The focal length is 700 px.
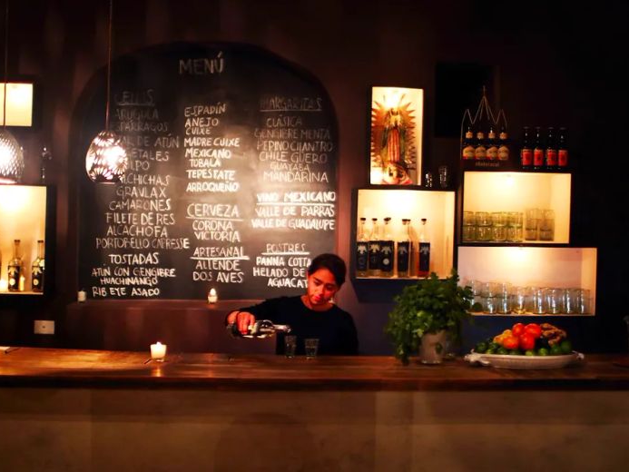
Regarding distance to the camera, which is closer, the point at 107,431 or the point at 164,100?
the point at 107,431

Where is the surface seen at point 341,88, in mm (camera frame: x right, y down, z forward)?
(182, -984, 4692)

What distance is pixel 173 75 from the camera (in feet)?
16.0

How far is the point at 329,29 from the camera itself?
15.4ft

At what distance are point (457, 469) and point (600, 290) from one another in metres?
2.44

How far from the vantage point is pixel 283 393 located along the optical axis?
9.43 ft

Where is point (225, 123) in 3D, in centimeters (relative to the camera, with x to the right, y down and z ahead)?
(-62, -78, 487)

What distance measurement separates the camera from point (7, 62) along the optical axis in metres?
4.58

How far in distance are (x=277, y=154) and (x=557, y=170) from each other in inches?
73.7

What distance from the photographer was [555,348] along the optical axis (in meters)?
3.12

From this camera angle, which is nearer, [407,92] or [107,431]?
[107,431]

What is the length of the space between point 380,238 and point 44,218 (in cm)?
222

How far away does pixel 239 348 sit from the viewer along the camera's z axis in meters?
4.67

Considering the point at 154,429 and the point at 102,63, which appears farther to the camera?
the point at 102,63

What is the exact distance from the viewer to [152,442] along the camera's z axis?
2852 mm

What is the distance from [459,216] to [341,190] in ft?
2.60

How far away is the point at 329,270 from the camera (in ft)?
11.9

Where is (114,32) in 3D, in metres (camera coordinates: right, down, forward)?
(-1.31, -1.34, 4.61)

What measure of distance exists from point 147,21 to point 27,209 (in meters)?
1.49

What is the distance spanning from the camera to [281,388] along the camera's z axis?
9.35ft

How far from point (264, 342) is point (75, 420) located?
1.97 m
